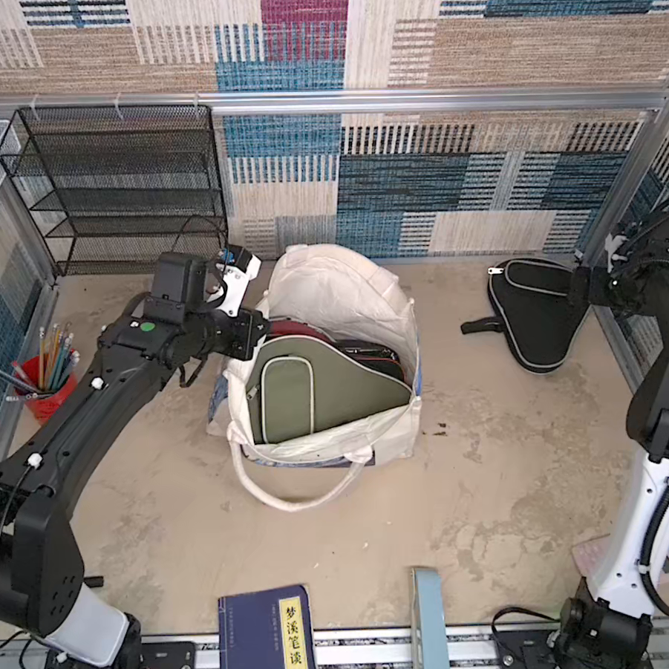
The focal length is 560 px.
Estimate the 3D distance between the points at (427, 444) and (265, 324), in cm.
37.1
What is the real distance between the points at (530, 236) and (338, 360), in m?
0.62
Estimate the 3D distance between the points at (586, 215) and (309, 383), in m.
0.75
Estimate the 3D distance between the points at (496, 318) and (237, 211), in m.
0.57
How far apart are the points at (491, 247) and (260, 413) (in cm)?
70.7
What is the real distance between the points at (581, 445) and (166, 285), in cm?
74.8
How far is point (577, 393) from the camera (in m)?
1.02
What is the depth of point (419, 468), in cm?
93.4
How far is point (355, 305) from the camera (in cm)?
87.6
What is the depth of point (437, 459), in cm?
94.6
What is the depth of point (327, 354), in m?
0.88
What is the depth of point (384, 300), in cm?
84.0
